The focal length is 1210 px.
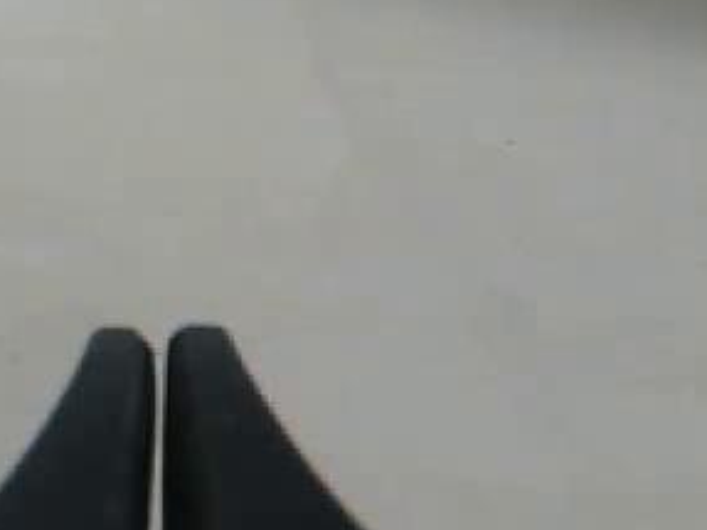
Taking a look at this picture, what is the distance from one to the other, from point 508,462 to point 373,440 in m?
0.04

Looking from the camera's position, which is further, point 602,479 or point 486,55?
point 486,55

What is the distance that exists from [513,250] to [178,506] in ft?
1.06

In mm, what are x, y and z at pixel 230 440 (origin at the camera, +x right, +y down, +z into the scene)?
(-9, 13, 95)

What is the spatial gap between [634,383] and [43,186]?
7.51 inches

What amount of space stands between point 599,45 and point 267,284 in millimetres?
226

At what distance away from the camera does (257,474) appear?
0.09m

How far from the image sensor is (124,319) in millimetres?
354

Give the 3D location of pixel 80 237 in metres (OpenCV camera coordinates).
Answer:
(-0.085, -0.008, 0.376)

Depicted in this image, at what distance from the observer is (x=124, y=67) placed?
1.477 feet

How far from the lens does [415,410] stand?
354 mm

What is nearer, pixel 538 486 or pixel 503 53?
pixel 538 486

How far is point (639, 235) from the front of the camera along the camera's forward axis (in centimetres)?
43.6

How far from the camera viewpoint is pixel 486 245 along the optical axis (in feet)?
1.36

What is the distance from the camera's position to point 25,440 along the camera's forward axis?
1.037ft

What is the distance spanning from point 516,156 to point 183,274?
0.478 feet

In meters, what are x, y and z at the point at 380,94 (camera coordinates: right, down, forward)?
(0.011, -0.065, 0.471)

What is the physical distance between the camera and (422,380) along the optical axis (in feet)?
1.19

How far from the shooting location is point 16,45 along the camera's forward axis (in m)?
0.45

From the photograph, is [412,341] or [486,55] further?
[486,55]

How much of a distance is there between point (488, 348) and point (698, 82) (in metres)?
0.20
